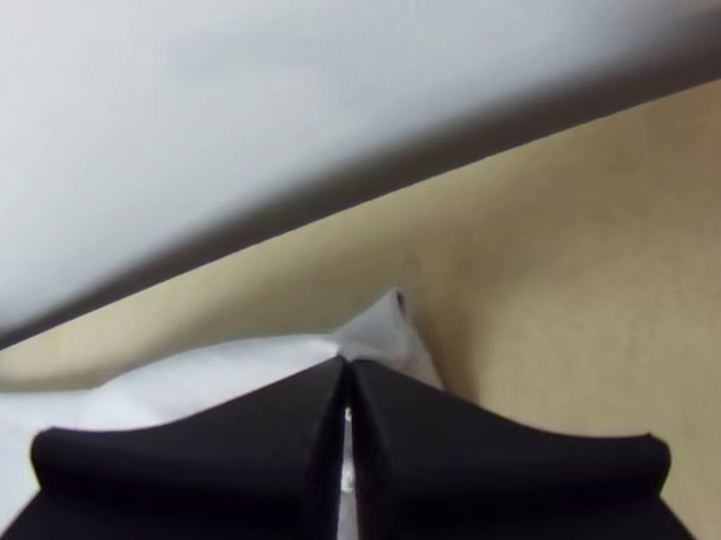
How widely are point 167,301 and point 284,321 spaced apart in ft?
0.240

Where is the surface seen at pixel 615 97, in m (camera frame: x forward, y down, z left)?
(0.173, -0.077, -0.116)

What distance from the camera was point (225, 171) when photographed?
0.621 ft

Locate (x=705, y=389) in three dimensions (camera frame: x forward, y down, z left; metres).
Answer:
(0.097, 0.035, -0.096)

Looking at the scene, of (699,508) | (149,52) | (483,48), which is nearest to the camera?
(699,508)

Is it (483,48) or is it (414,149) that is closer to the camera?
(483,48)

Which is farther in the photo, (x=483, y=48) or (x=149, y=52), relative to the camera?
(x=483, y=48)

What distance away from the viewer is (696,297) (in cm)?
10.4

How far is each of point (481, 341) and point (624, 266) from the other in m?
0.049

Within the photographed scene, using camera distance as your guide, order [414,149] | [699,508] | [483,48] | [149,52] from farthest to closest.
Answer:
[414,149]
[483,48]
[149,52]
[699,508]

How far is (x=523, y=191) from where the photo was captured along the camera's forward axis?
0.135m

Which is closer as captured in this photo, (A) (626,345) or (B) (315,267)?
(A) (626,345)

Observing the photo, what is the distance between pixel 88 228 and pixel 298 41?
0.152m

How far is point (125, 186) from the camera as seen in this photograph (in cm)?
18.3

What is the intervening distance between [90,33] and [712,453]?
219mm

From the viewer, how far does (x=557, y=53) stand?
0.484 ft

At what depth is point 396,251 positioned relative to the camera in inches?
6.00

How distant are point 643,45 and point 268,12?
0.146 meters

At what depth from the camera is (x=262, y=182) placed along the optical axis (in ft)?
0.661

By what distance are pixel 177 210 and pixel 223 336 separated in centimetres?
7.1

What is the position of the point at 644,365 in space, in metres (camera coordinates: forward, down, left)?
(0.108, 0.027, -0.079)

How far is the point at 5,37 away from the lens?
94 mm

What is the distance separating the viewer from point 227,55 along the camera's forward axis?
0.426 feet
